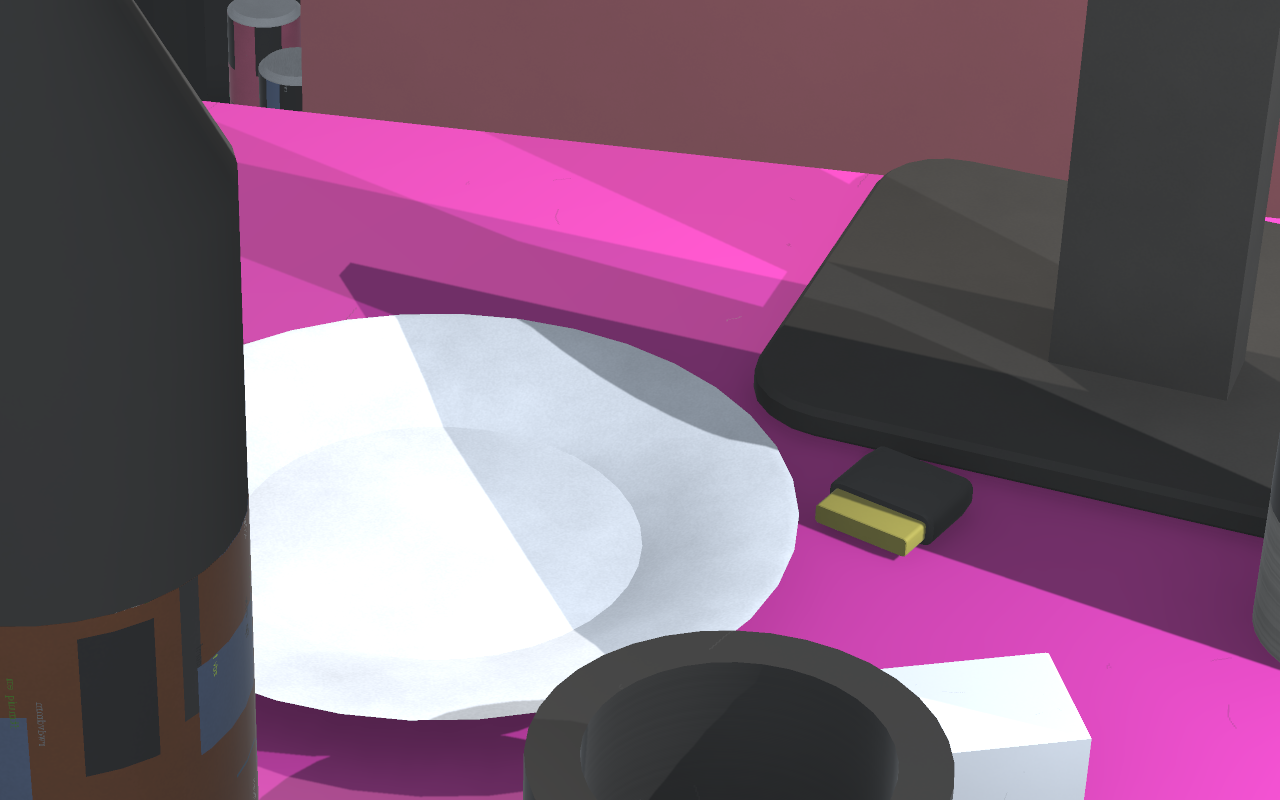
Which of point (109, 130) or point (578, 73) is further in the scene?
point (578, 73)

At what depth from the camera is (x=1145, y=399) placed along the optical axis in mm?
1058

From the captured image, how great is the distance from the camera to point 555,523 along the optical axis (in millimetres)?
1004

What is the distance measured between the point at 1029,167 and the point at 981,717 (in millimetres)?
594

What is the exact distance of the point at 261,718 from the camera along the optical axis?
0.930m

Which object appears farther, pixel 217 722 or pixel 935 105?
pixel 935 105

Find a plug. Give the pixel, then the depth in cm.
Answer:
[894,501], 100.7 cm

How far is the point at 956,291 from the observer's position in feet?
3.637

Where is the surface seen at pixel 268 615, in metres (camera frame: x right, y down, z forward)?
(-0.100, 0.058, 0.960)

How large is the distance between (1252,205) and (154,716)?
16.73 inches

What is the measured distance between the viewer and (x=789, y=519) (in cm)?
98.6

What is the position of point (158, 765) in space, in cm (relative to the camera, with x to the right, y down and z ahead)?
(-9.9, 7.5, 73.1)

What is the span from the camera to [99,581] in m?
0.699

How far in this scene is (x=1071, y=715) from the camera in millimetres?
905

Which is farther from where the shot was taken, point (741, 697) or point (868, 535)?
point (868, 535)

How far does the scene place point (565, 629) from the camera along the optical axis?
96.1 cm

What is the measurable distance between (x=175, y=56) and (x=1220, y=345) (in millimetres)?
1083

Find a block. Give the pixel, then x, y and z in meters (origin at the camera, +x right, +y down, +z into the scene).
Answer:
[1006, 726], at (0.093, 0.083, 0.900)

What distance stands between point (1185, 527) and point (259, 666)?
0.274m
